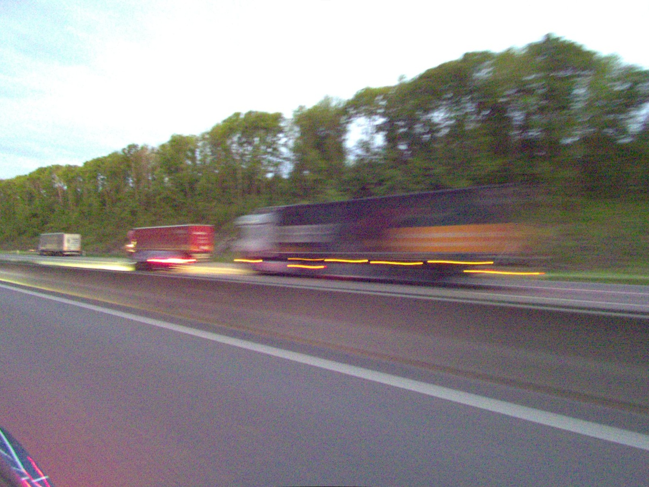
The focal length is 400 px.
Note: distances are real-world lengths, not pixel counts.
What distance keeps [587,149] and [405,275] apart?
50125 millimetres

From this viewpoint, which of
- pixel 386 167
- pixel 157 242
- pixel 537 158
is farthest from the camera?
pixel 386 167

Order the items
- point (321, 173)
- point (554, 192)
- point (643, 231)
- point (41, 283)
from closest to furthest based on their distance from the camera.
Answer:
point (554, 192)
point (41, 283)
point (643, 231)
point (321, 173)

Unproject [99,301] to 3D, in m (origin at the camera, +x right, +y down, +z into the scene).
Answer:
(-6.23, 1.57, 11.26)

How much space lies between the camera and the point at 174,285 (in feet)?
30.3

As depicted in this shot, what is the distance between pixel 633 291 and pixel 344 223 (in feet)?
39.6

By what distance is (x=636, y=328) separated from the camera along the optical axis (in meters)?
3.68

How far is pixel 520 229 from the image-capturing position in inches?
584

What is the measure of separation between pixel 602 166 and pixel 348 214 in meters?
43.6

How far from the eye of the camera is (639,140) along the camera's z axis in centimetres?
4482

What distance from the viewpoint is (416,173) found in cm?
6310

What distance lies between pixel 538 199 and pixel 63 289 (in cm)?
1665

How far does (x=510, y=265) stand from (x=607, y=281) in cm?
776

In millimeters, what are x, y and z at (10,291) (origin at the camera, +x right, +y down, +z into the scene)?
(-11149, 1671, 14504)

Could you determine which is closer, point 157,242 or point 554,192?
point 554,192

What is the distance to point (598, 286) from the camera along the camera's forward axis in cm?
1695

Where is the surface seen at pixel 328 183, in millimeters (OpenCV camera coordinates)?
(791, -11375, 79040)

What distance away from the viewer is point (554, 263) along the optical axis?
14510 mm

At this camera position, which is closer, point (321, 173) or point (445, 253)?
point (445, 253)

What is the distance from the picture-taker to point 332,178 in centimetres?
7679

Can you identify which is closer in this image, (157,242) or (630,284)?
(630,284)

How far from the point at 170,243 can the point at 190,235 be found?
14.1ft

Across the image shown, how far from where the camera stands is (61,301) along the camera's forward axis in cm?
1150
